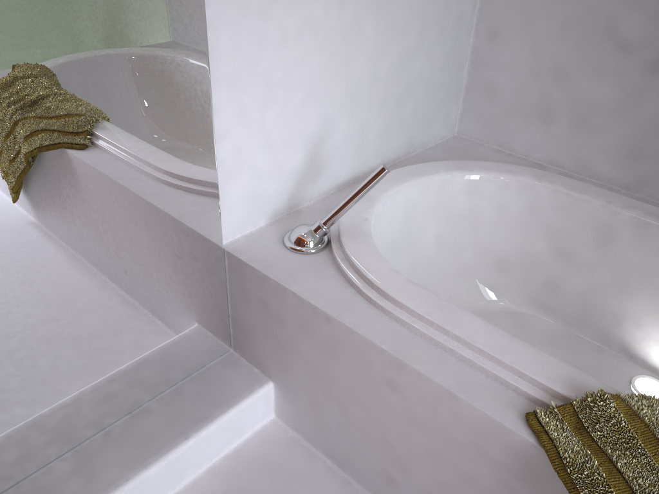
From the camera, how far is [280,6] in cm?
121

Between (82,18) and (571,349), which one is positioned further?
(571,349)

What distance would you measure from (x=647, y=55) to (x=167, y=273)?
136 cm

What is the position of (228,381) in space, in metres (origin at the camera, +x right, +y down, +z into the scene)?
(-0.25, 0.34, 1.44)

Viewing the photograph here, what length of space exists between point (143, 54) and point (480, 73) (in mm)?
1219

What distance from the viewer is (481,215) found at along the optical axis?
1.75 metres

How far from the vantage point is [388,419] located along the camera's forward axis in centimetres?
117

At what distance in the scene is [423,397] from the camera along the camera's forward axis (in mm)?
1066

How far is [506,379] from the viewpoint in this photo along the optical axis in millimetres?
1014

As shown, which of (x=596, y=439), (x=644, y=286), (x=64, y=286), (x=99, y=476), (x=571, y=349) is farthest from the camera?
(x=571, y=349)

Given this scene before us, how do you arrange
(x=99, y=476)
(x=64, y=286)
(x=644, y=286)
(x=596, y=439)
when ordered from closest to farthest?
(x=596, y=439)
(x=64, y=286)
(x=99, y=476)
(x=644, y=286)

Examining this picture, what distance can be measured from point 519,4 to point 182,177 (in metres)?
1.17

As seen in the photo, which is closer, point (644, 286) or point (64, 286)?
point (64, 286)

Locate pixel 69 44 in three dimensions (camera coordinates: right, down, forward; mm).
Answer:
(-411, -320, 903)

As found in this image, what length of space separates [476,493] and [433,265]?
0.80 m

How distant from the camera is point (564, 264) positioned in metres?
1.70

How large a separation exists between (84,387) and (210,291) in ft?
1.13

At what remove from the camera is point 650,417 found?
896mm

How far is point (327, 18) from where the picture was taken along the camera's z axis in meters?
1.33

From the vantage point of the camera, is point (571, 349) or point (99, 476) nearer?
point (99, 476)

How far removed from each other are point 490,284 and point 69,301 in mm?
1240

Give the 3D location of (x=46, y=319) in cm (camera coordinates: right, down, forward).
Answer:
(-53, 14, 107)

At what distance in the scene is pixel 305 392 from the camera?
1.35 meters
